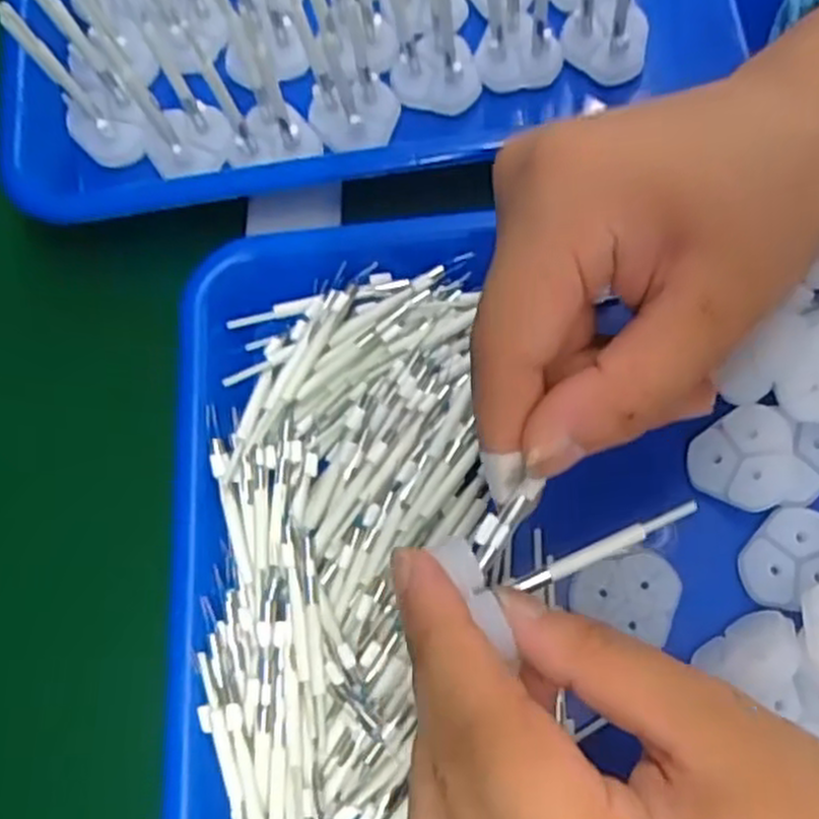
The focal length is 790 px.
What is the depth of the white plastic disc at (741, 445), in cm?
28.4
